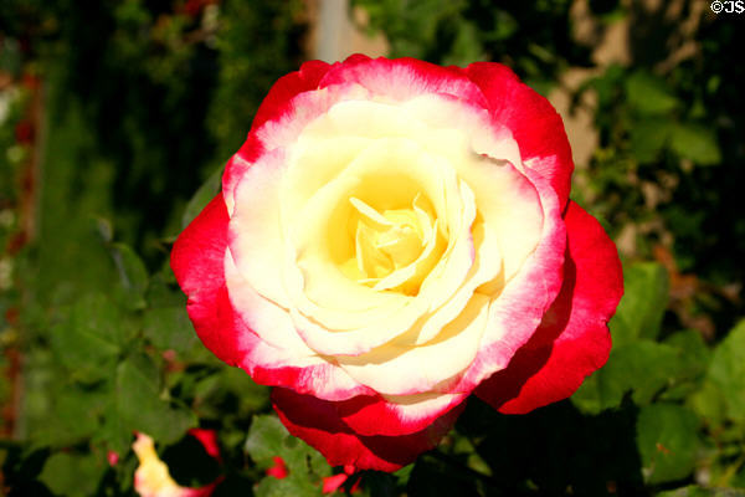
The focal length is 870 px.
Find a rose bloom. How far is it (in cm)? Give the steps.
Pixel: (399, 256)
Edge pixels: (171, 260), (615, 249)
Apparent size = √((615 - 171)² + (260 - 249)²) = 444 px
True size ≈ 11.0 cm
Distance = focal length × true size / apparent size = 870 × 11.0 / 444 = 21.6 cm
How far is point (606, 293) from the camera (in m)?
0.215
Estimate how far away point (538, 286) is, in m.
0.206
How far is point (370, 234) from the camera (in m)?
0.232
